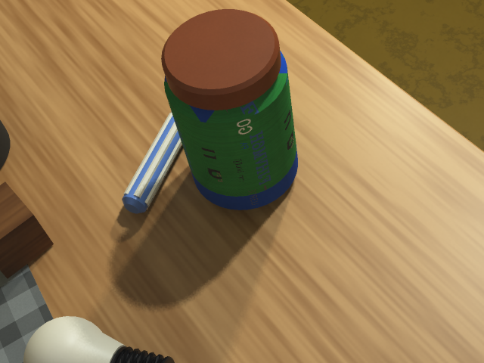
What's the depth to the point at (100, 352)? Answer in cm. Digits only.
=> 34.7
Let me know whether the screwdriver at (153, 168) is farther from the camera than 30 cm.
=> yes
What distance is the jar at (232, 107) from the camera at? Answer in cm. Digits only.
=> 35.0
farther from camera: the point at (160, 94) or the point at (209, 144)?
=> point at (160, 94)
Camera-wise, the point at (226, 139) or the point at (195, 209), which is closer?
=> point at (226, 139)
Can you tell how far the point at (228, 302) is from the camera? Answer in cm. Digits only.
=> 39.4
